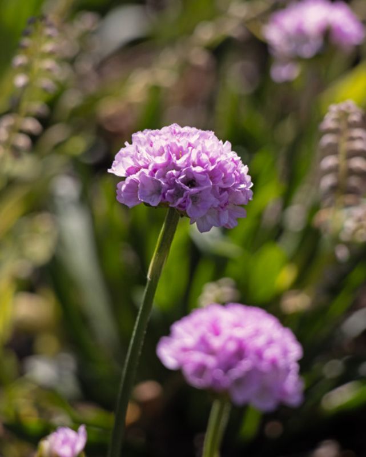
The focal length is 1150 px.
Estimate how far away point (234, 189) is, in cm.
19.6
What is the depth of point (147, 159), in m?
0.197
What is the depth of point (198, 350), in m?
0.245
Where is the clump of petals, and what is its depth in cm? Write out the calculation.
Location: (184, 175)
Edge pixels: (116, 155), (251, 196)
Size in the image = √((251 - 116)² + (196 - 155)²) = 141 px
Real size ≈ 2.4 cm
Distance from the camera = focal length · real size / size in the image = 1150 · 2.4 / 141 = 19.6 cm
